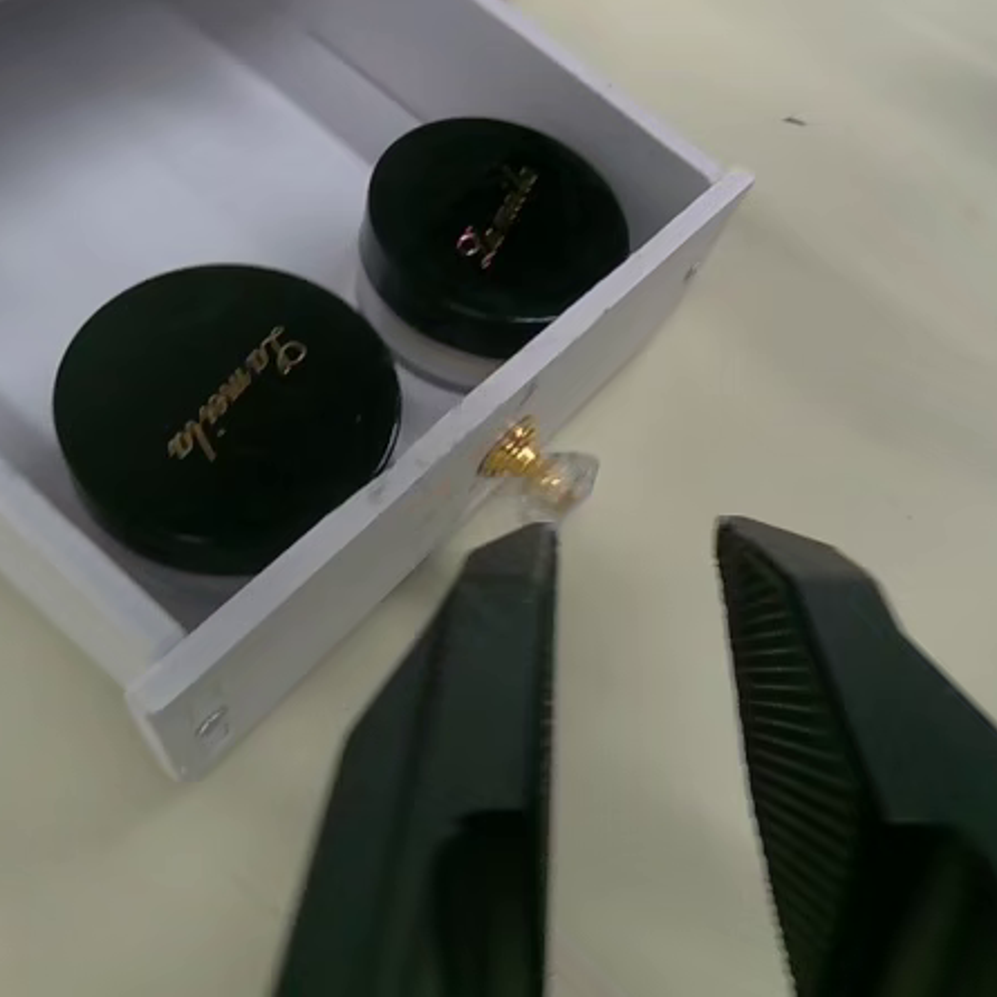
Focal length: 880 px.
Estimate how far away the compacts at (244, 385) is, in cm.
14.1
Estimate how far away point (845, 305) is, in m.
0.23
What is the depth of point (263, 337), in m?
0.15
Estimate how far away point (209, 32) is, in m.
0.21
